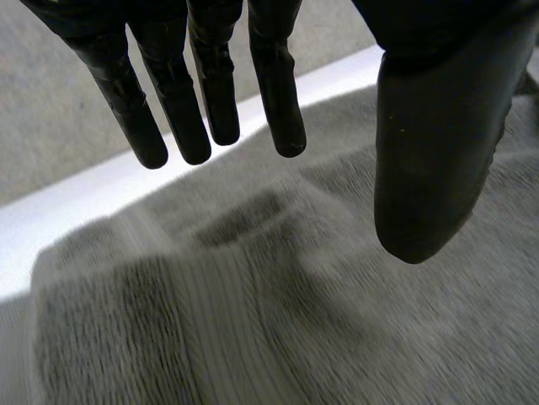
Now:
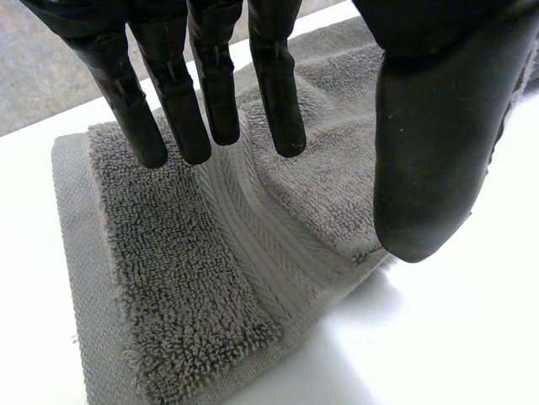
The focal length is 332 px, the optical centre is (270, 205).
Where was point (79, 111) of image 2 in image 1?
[66, 186]
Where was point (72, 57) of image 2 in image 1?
[61, 130]
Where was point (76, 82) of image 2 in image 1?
[64, 154]
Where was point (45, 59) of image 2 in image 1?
[31, 134]
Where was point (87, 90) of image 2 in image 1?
[75, 162]
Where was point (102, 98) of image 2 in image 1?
[91, 169]
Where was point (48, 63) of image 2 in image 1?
[35, 138]
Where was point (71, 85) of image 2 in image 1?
[58, 158]
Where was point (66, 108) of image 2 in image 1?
[53, 181]
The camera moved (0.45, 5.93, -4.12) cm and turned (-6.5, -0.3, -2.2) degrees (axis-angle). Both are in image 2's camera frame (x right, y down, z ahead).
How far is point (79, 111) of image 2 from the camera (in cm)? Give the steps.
Match in image 1: (66, 186)
Lens distortion: small
With the camera's turn undone = (66, 186) rotated by (6.5, 0.3, 2.2) degrees = (67, 140)
Shift in y = 140 - 111 = 29 px
Pixels from centre = 140 - 205 = -65 px
Depth = (focal length * move down - pixels from centre * move ahead) / shift = (332 * 5.93 - (-65) * (-4.12)) / 29 = (1968.76 - 267.8) / 29 = 1700.96 / 29 = 58.7 cm
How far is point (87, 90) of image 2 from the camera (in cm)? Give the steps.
Match in image 1: (75, 162)
Lens distortion: small
With the camera's turn undone = (75, 162) rotated by (6.5, 0.3, 2.2) degrees = (75, 116)
Shift in y = 116 - 90 = 26 px
Pixels from centre = 116 - 205 = -89 px
Depth = (focal length * move down - pixels from centre * move ahead) / shift = (332 * 5.93 - (-89) * (-4.12)) / 26 = (1968.76 - 366.68) / 26 = 1602.08 / 26 = 61.6 cm
